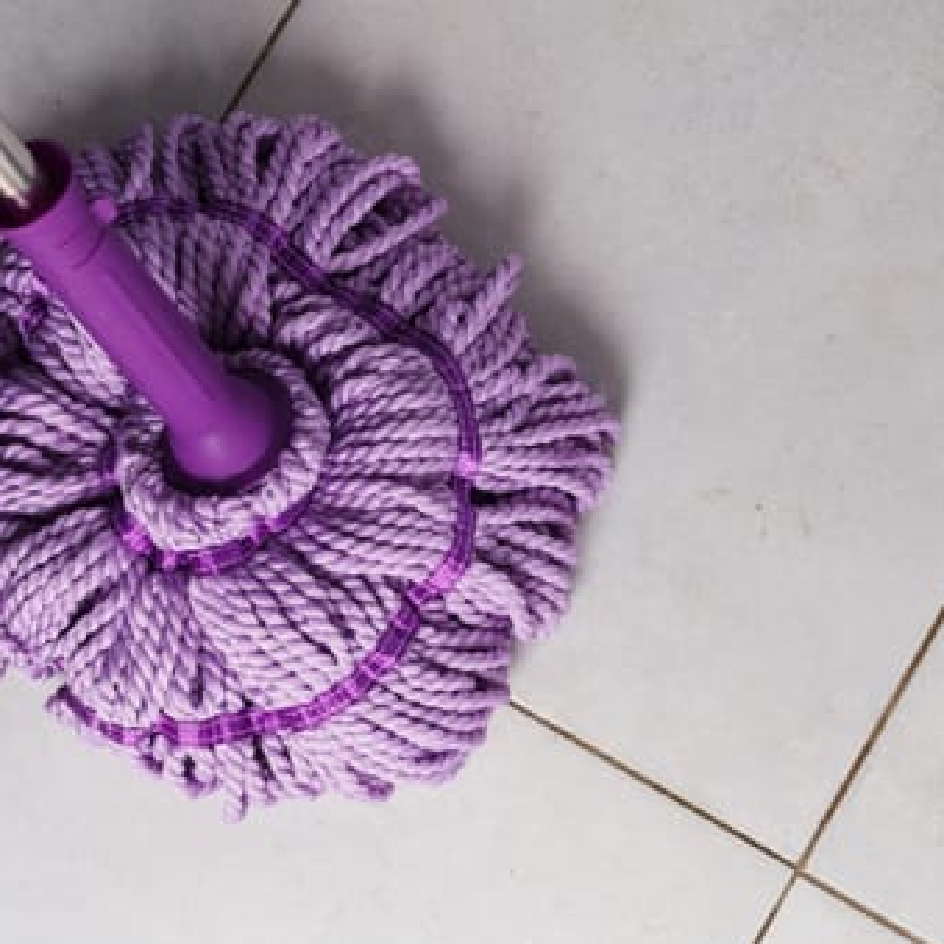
How far into the scene is the mop head at pixel <304, 549>, counting from the camera in cm? Roughly is fine. Number only.
=> 87
